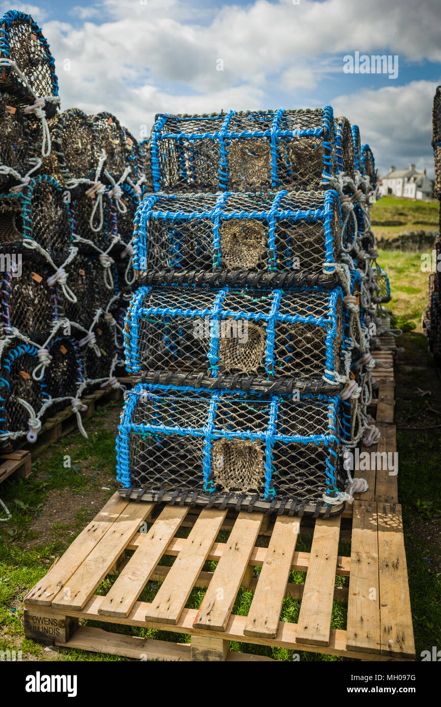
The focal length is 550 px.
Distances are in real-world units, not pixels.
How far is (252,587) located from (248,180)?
2211 mm

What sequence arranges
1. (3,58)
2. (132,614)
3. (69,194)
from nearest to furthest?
(132,614), (3,58), (69,194)

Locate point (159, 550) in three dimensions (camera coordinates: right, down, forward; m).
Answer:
(-0.27, 0.87, 2.43)

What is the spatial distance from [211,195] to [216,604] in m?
2.07

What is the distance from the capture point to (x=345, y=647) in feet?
6.21

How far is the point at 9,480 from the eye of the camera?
11.2 ft

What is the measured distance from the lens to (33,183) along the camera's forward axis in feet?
11.4

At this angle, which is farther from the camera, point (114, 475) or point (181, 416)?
point (114, 475)

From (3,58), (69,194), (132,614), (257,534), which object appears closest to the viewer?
(132,614)

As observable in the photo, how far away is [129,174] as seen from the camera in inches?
192

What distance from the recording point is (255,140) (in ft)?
10.3

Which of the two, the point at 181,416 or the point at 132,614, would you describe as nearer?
the point at 132,614

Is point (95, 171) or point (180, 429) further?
point (95, 171)

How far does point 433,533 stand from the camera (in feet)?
9.73

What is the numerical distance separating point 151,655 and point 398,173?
7145 cm

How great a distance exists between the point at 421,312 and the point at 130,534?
6.29 meters

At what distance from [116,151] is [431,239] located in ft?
43.5

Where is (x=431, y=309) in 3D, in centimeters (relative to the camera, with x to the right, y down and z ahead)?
(222, -46, 577)

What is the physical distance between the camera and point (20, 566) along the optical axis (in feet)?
8.82

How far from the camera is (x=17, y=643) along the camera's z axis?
7.29 ft

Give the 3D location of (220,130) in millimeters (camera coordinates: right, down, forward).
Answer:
(-1, -1235, 3033)

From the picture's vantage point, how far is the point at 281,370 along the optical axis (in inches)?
108
